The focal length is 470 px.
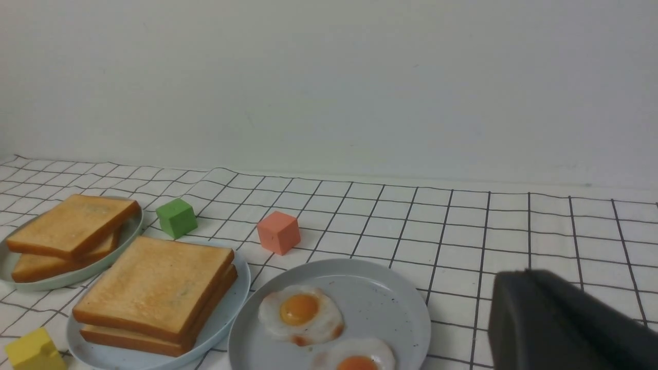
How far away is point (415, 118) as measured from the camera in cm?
61.4

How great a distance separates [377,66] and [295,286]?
292 mm

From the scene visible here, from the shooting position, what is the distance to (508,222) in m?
0.557

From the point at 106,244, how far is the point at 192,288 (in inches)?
7.34

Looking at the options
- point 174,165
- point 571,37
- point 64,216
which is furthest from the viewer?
point 174,165

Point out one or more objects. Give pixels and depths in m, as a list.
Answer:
- grey plate (390, 309): 0.463 m

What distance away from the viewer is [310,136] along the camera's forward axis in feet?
2.229

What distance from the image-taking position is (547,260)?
1.628ft

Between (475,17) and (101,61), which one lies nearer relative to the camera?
(475,17)

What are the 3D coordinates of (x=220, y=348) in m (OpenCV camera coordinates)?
(-0.114, 0.148, 0.448)

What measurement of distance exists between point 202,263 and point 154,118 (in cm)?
35.5

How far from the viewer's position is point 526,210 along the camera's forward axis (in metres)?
0.573

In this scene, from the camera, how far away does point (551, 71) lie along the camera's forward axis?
1.752 feet

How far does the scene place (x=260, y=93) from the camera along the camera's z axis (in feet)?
2.178

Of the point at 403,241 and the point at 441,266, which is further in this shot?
the point at 403,241

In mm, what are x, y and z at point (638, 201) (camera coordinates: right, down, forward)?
(360, 10, 562)

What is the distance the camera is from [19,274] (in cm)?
55.8

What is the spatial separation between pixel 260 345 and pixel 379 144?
32.7 centimetres
